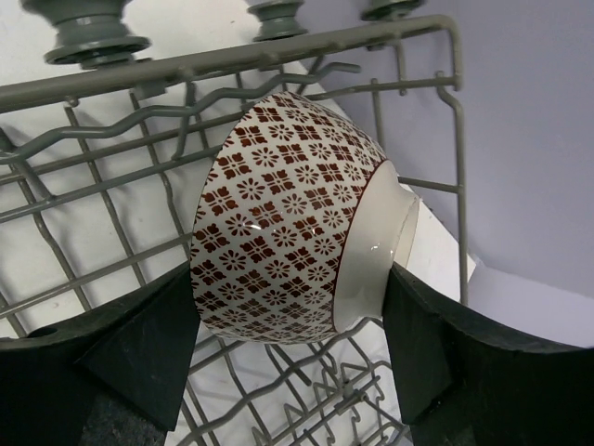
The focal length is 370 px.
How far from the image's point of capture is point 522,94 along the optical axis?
182mm

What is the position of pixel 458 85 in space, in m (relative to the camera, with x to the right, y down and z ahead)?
(0.077, -0.068, 0.181)

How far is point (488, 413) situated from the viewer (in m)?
0.062

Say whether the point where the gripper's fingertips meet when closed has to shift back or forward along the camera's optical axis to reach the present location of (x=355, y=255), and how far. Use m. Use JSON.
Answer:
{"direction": "back", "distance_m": 0.031}

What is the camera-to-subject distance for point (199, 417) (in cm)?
24.1

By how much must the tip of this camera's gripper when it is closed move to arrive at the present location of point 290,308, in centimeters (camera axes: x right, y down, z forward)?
(0.1, 1.0, -3.0)

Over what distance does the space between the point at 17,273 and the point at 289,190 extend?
5.71 inches

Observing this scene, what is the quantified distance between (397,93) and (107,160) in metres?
0.175

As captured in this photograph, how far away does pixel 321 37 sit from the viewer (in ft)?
0.422

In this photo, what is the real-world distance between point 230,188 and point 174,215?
10.8cm

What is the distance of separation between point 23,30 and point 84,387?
0.158m

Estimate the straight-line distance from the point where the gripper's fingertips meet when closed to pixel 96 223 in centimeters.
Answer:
10.6

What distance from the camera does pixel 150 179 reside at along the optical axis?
0.193 meters

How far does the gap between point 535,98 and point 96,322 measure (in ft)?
0.680

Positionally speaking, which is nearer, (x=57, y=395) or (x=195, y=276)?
(x=57, y=395)

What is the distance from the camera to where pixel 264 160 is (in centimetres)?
11.1

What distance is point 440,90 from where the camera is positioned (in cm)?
19.1

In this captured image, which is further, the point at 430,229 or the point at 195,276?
the point at 430,229

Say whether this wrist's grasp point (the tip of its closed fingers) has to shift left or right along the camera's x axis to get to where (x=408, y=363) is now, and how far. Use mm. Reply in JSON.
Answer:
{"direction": "right", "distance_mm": 36}

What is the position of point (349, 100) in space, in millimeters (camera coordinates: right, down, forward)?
(31, -82, 250)

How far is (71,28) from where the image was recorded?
95 mm

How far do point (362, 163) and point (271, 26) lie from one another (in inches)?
3.41

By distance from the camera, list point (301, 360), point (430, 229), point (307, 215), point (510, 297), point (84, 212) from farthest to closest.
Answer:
point (510, 297) → point (430, 229) → point (301, 360) → point (84, 212) → point (307, 215)

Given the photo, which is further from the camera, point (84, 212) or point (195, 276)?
point (84, 212)

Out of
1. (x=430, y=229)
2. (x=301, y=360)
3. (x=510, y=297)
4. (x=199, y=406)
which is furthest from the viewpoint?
(x=510, y=297)

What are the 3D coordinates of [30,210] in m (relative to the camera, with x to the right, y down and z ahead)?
(-0.125, -0.005, 0.164)

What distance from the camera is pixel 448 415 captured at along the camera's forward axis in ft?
0.251
